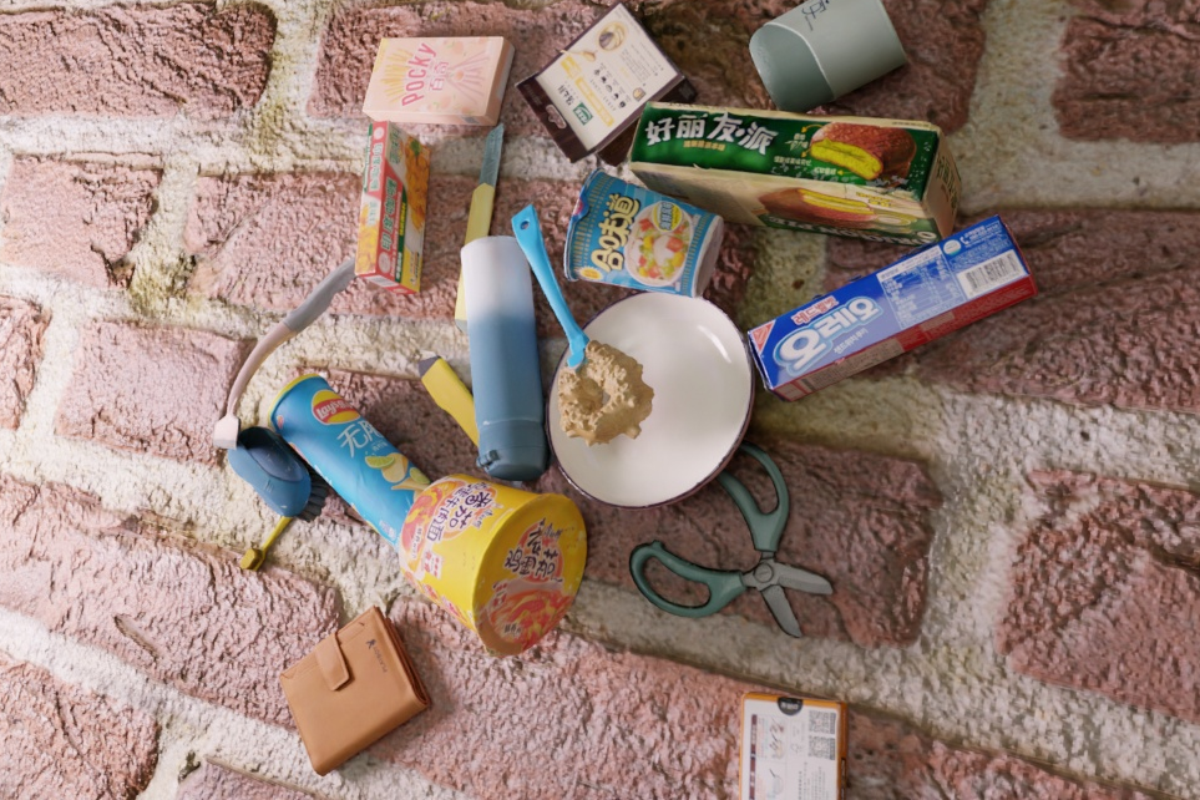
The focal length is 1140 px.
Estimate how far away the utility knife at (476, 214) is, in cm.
110.7
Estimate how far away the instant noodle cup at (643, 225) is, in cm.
93.9
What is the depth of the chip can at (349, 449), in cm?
106.9
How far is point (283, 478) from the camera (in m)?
1.091
